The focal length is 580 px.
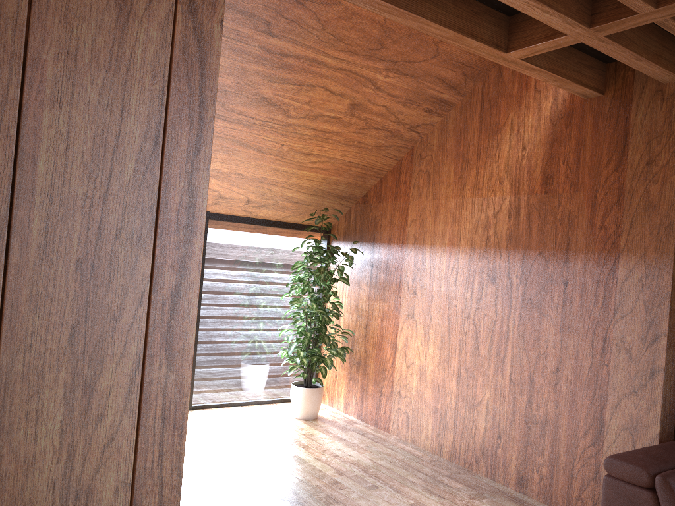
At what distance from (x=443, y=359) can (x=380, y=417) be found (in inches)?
32.5

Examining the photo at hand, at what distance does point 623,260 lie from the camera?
303cm

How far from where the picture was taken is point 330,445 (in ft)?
13.1

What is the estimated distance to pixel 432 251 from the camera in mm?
4183

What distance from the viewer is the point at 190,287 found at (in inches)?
55.6

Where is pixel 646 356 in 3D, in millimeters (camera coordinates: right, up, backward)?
(1484, -498, -2897)

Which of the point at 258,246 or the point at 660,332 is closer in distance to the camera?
the point at 660,332

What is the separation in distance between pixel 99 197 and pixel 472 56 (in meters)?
2.98

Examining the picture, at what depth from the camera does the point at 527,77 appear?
11.9 ft

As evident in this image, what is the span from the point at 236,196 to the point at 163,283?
317 centimetres

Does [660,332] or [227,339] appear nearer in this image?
[660,332]

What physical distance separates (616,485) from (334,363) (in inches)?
115

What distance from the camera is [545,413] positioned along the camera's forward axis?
333 cm

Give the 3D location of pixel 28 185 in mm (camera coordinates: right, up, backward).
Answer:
(-657, 146, -1203)

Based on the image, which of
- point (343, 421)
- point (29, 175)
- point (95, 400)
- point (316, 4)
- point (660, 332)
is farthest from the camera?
point (343, 421)

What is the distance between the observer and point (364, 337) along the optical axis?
474 centimetres

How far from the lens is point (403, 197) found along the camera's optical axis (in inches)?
176

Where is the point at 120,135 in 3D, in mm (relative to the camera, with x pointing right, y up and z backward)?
(-506, 270, -1303)

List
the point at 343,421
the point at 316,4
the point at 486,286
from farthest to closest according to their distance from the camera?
1. the point at 343,421
2. the point at 486,286
3. the point at 316,4

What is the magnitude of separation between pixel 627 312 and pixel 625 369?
0.29 metres

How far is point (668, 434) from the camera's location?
9.40 ft

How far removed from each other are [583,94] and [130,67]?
2645mm

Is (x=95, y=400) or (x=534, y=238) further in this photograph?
(x=534, y=238)
